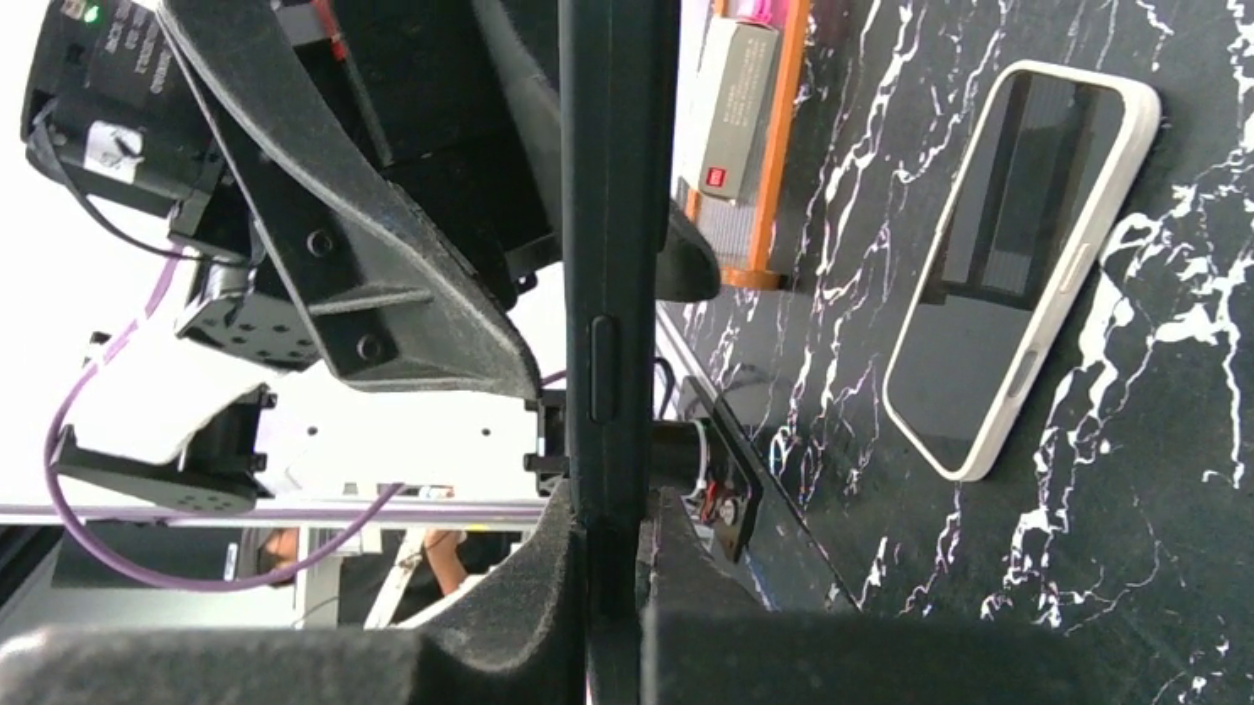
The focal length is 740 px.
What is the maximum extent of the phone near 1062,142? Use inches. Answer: 5.9 inches
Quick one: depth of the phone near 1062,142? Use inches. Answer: 9.7 inches
